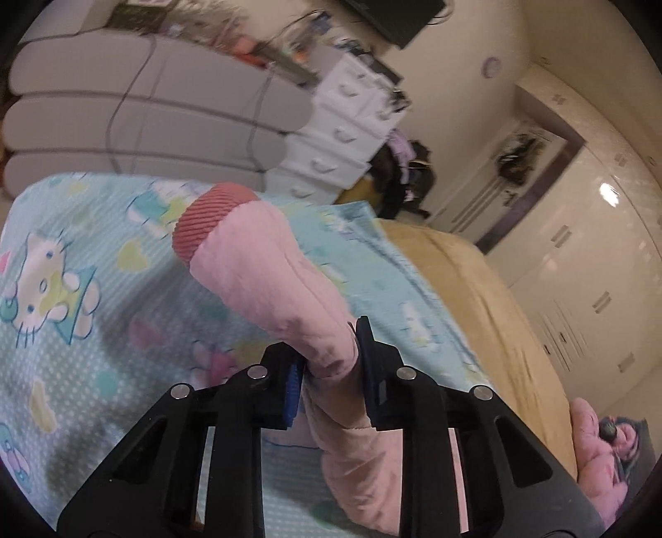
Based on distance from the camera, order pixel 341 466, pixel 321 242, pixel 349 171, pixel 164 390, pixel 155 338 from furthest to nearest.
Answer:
pixel 349 171 → pixel 321 242 → pixel 155 338 → pixel 164 390 → pixel 341 466

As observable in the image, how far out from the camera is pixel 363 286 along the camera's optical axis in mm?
358

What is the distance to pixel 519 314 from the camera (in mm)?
1140

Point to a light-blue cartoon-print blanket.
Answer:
[104,290]

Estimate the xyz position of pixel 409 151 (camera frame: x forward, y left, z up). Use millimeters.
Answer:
(1450, -501, 710)

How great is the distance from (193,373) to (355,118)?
120.9 cm

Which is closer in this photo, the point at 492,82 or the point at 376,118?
the point at 376,118

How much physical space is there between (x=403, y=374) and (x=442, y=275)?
0.611 meters

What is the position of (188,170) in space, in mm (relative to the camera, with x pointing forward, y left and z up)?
(795, 531, 347)

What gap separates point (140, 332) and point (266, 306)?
148 millimetres

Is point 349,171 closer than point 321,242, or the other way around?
point 321,242

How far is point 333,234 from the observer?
417mm

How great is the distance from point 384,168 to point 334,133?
39.5 cm

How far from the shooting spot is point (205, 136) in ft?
2.364

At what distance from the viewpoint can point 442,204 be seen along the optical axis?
3040 mm

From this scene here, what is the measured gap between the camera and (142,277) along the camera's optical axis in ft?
0.584

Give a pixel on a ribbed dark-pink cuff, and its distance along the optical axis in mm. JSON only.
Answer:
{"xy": [207, 224], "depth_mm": 71}

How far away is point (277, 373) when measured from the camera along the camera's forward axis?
0.249 ft

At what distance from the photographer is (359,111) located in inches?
40.99

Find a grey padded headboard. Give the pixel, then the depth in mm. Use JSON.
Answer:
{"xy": [145, 108], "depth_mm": 512}
